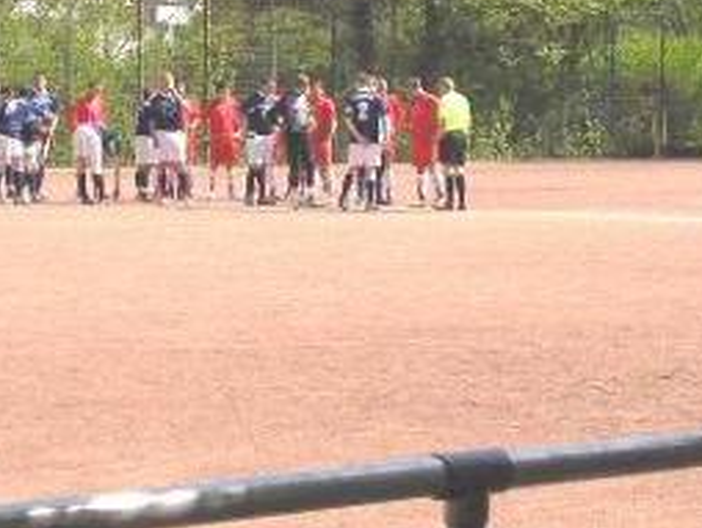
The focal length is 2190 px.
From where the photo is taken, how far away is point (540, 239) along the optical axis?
2613 cm

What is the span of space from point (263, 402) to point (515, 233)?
15075 millimetres

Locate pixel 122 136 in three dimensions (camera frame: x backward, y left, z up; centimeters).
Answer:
(-5248, 545, 304)

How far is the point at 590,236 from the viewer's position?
26.4 meters

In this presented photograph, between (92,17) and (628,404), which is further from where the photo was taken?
(92,17)

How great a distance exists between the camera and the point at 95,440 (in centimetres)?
1105

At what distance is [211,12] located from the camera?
5658 centimetres

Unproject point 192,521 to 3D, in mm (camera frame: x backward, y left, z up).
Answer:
(-2900, 208, -336)

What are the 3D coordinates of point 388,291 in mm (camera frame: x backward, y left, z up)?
(-19453, -331, -244)

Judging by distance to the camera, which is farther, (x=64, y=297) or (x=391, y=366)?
(x=64, y=297)

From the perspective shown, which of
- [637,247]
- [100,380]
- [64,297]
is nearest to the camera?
[100,380]

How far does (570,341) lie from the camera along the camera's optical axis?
50.5 feet

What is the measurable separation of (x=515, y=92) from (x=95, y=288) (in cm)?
4128

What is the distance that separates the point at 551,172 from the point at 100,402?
1451 inches

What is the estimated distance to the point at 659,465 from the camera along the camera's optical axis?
3.42 metres

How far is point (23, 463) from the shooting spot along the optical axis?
34.0 ft

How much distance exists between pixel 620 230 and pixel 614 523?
18576 mm

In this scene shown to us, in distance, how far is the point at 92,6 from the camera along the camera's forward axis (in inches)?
2216

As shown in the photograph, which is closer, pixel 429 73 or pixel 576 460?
pixel 576 460

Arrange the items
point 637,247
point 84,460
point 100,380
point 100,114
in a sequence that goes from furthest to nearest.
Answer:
point 100,114, point 637,247, point 100,380, point 84,460

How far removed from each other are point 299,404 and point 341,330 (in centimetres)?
392

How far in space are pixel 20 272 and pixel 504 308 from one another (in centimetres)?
585

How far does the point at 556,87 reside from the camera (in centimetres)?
5976
